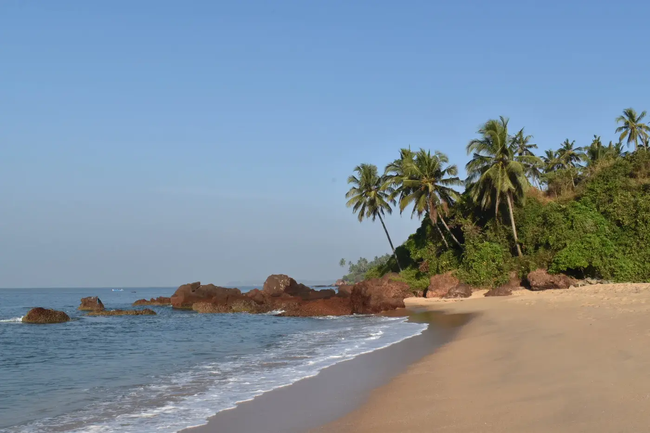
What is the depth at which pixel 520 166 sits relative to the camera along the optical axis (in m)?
29.3

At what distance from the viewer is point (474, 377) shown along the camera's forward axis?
27.8ft

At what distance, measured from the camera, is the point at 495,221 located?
107 feet

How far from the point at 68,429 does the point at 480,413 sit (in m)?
6.08

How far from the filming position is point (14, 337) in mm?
21734

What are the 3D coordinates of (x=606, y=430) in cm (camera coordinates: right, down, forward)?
(300, 228, 498)

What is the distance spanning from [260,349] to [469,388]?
30.5ft

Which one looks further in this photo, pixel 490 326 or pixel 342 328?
pixel 342 328

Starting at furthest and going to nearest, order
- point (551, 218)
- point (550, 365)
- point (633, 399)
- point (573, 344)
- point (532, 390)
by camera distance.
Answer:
point (551, 218)
point (573, 344)
point (550, 365)
point (532, 390)
point (633, 399)

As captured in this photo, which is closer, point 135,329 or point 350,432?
point 350,432

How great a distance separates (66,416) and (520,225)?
29.8 m

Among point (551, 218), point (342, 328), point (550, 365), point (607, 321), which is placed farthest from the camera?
point (551, 218)

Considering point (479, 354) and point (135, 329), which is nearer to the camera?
point (479, 354)

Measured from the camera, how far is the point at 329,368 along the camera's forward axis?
36.0ft

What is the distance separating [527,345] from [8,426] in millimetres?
10418

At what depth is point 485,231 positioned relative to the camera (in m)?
32.8

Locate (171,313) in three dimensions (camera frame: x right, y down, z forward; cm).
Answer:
(-1278, 805, 3884)

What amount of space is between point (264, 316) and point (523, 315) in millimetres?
18574

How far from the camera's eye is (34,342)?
19.6 m

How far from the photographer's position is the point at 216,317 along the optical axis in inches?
1278

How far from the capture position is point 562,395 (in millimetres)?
6477

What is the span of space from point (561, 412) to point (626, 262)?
23.9 m

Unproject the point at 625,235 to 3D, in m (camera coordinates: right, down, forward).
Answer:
(17.19, 1.06, 26.75)
